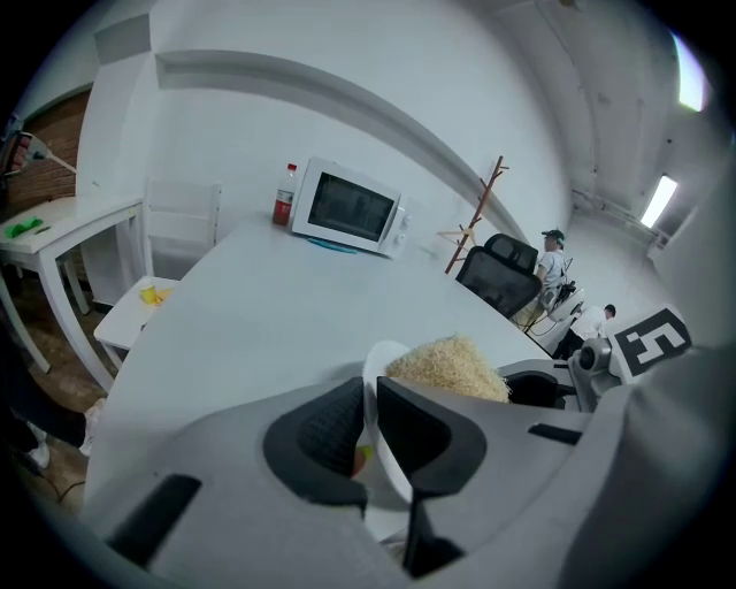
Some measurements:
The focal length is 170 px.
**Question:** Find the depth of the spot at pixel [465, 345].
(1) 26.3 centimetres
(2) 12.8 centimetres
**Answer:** (2)

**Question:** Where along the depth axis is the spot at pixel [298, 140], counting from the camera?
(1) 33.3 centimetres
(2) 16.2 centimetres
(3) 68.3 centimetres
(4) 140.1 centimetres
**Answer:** (3)

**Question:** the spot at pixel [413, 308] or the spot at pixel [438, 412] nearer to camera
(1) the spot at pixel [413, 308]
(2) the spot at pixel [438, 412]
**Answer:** (2)

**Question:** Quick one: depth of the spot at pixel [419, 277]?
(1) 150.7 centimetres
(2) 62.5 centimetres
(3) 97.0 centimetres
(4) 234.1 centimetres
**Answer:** (2)

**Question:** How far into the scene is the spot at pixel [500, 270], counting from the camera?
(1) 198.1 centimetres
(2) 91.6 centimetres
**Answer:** (2)

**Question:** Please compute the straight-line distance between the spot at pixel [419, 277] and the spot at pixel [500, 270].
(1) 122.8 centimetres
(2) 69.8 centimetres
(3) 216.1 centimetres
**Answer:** (2)

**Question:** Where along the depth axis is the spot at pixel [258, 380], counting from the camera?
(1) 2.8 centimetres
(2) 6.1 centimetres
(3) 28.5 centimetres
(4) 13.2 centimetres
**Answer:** (4)

